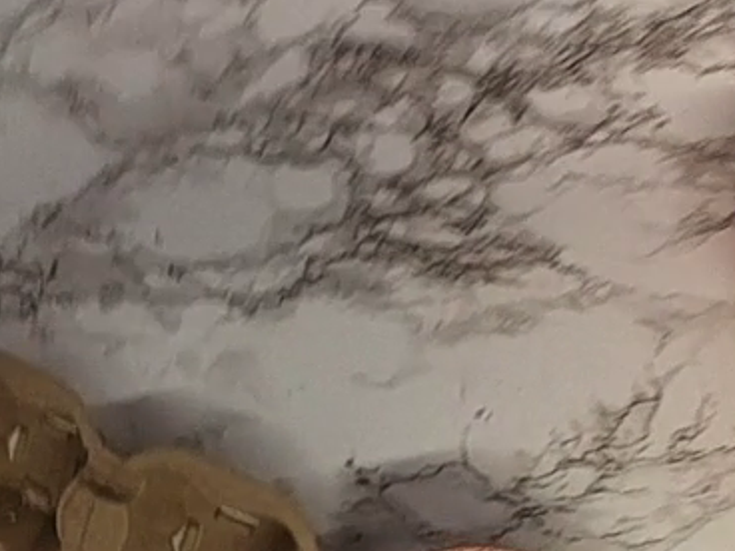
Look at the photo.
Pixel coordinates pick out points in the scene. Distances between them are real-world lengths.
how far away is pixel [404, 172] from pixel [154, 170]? 0.129 metres
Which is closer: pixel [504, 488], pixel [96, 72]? Pixel [504, 488]
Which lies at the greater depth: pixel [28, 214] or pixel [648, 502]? Pixel [28, 214]
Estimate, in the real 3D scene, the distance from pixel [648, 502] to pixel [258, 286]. 0.209 metres
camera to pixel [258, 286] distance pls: 0.319 metres
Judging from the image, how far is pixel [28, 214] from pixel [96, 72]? 0.088 metres
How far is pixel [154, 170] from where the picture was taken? 0.337 metres
